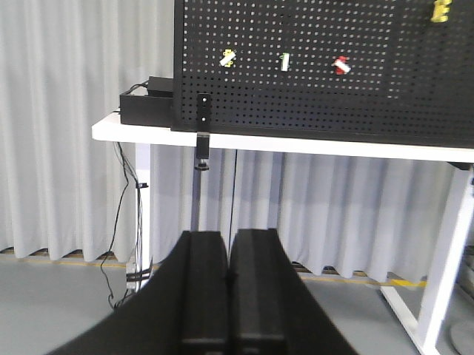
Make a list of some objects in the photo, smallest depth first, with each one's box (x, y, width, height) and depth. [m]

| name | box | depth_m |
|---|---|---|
| white plastic object | [220, 51, 16, 16] | 0.796 |
| white plastic object | [280, 53, 10, 19] | 0.797 |
| yellow plastic object | [223, 49, 12, 18] | 0.800 |
| white plastic object | [333, 59, 18, 15] | 0.808 |
| red and white object | [332, 56, 19, 19] | 0.809 |
| black perforated pegboard | [174, 0, 300, 147] | 0.829 |
| black box | [120, 77, 53, 50] | 0.876 |
| gray curtain | [0, 0, 453, 280] | 1.507 |

